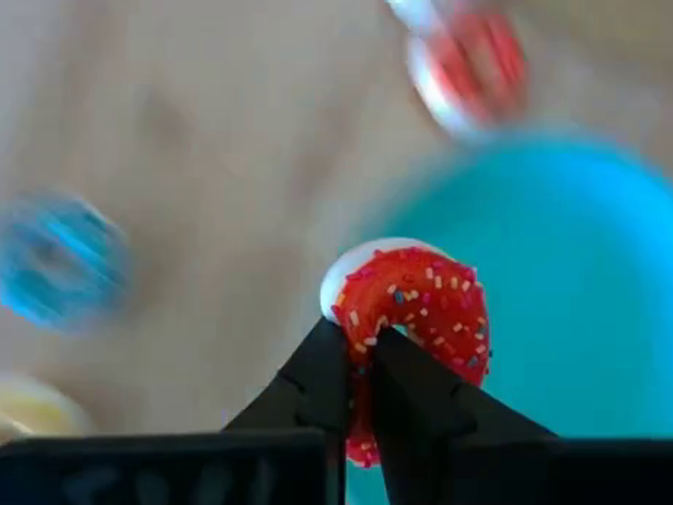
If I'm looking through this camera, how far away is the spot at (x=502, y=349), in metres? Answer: About 0.246 metres from the camera.
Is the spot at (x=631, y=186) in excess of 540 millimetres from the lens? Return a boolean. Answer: false
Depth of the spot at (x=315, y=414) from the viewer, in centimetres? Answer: Looks like 6.3 centimetres.
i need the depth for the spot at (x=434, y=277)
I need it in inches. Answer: Around 4.0 inches.
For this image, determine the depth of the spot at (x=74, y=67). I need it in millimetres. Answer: 195 millimetres, roughly.
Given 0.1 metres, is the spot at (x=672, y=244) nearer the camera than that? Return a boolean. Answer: false
